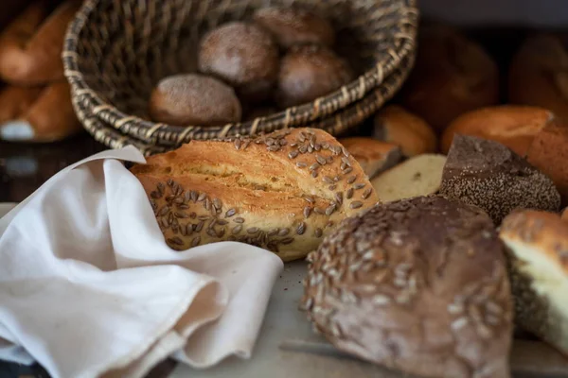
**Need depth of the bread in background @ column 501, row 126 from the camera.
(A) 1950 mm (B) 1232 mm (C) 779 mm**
C

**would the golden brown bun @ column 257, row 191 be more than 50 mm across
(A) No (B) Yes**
B

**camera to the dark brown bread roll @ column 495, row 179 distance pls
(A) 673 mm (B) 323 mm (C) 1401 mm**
A

